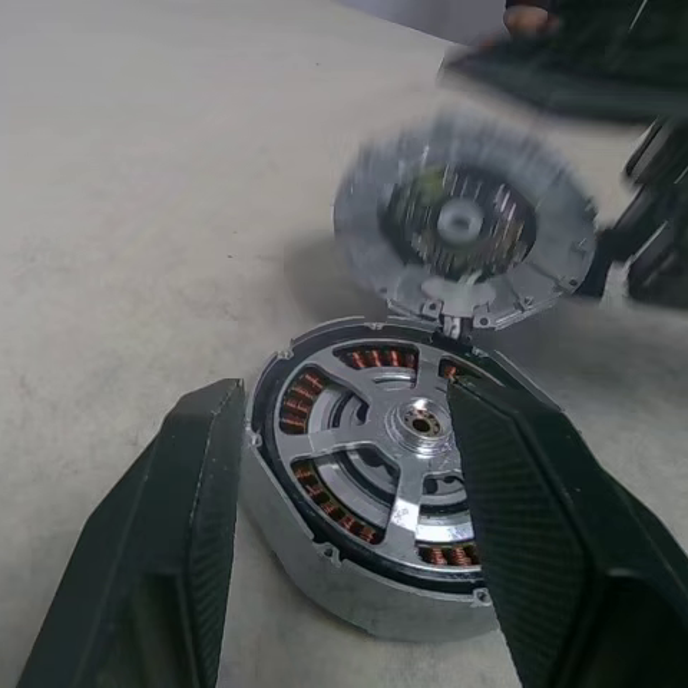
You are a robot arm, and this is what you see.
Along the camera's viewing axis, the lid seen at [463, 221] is 7.6 in out.
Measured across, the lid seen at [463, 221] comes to 3.2 in.
